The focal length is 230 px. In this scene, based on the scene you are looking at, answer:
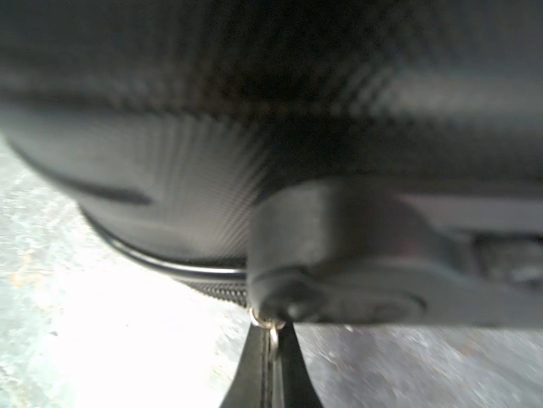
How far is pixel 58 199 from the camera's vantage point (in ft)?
0.693

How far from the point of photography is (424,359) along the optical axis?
0.161 meters

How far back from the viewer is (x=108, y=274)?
0.182 m

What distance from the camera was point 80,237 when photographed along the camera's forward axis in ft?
0.639

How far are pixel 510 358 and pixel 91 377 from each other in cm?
28.6

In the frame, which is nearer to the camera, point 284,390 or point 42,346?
point 284,390

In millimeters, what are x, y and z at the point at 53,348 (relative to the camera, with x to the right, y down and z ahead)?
(-150, 92, 158)

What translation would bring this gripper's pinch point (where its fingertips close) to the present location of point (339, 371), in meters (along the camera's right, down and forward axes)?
(0.045, 0.057, 0.060)

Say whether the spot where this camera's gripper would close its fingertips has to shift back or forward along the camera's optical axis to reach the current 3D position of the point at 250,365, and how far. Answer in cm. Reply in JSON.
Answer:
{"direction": "back", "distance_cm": 2.8}

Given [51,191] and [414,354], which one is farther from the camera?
[51,191]

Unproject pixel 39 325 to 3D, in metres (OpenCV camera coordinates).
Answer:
(-0.166, 0.081, 0.164)

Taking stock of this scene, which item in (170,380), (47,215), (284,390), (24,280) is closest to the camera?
(284,390)

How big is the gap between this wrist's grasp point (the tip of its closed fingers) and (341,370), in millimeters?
95

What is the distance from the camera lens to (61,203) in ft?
0.687

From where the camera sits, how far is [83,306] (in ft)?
0.560

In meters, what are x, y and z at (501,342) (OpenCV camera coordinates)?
(0.166, 0.093, 0.167)

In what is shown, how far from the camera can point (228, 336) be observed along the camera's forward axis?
164 millimetres

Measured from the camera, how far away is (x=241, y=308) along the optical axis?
0.173 meters

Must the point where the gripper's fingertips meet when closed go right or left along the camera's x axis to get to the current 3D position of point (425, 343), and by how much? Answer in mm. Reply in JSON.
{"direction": "right", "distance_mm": 109}

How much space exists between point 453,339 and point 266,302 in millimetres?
178

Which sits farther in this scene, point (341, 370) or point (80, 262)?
point (80, 262)

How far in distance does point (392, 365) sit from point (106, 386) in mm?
190

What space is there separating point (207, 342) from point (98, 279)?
0.098 metres

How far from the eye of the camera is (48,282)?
0.584 ft

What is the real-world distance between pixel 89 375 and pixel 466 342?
10.25 inches

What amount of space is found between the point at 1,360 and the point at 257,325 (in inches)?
7.79

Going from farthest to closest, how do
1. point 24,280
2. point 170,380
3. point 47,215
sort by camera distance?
point 47,215, point 24,280, point 170,380
